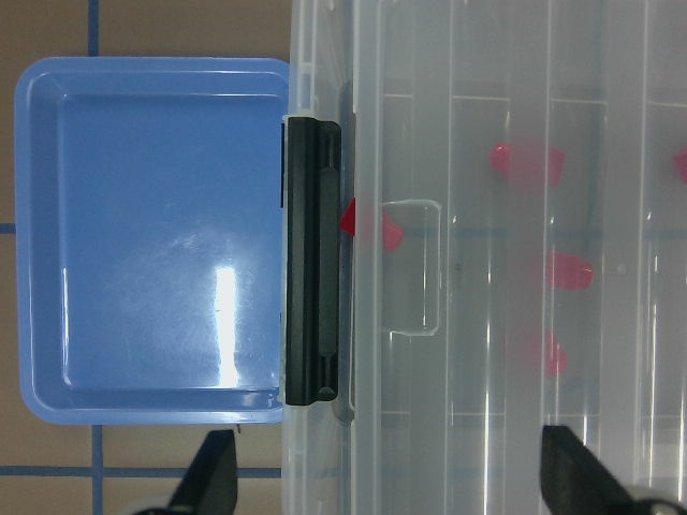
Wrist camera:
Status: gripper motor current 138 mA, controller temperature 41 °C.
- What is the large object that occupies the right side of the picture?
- It is a clear plastic storage container.
- Not the pixel distance, the real one: how far is the latch at (313, 262) from the surface at (71, 391)?
- 313 mm
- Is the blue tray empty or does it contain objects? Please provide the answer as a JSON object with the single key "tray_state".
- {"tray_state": "empty"}
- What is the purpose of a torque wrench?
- A torque wrench is used to tighten a fastener to a specified torque.
- Please report how much more distance separates the camera from the surface at (75, 341) than from the latch at (313, 262).
- 164 mm
- Measure the surface at (245, 227) to the surface at (232, 400), straight line.
- 163 mm
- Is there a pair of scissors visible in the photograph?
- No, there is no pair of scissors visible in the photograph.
- The surface at (117, 341) and the surface at (290, 221): which one is nearer to the camera?
- the surface at (290, 221)
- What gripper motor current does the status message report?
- 138 mA
